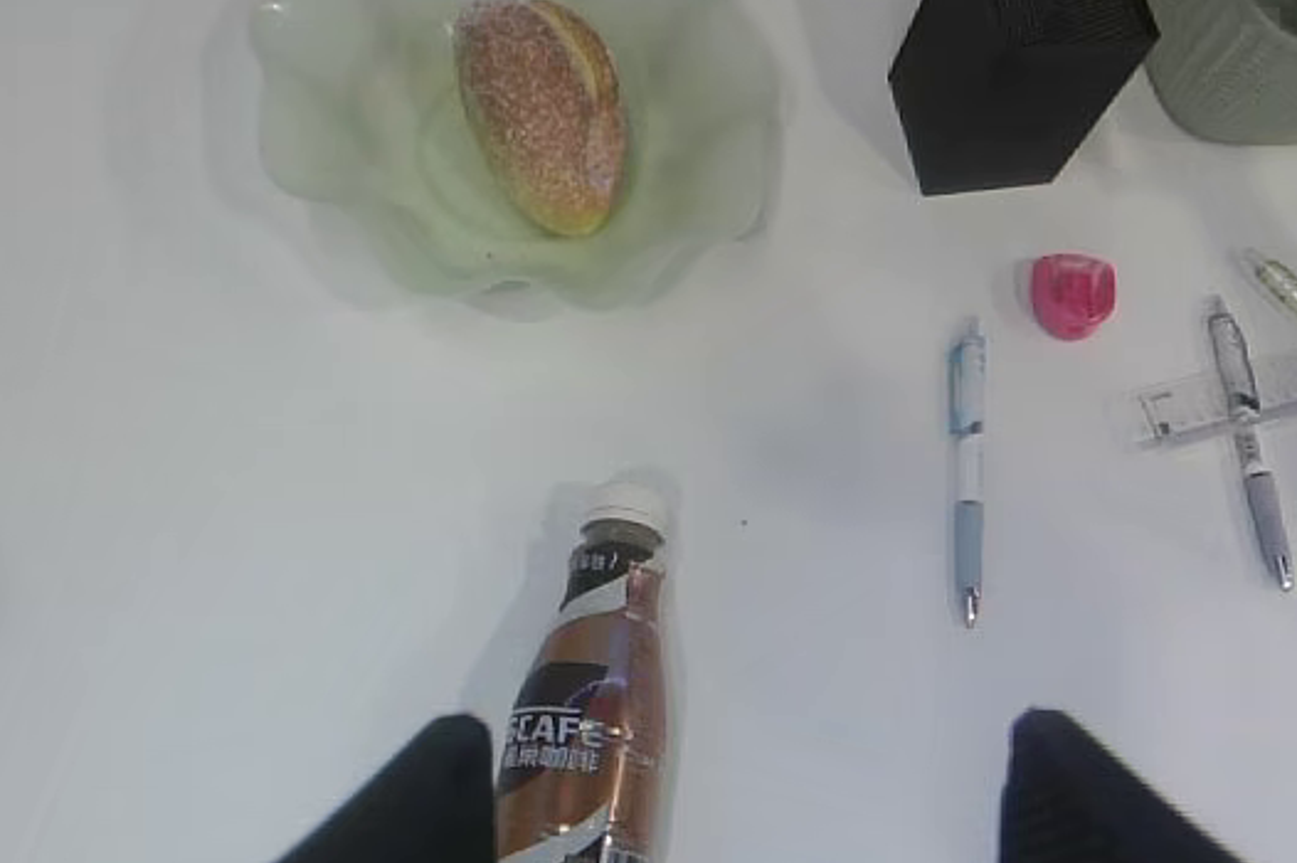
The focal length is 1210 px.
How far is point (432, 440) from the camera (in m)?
0.51
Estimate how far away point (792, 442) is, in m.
0.54
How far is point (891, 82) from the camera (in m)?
0.61
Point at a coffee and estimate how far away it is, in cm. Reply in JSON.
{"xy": [585, 755], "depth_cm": 41.8}
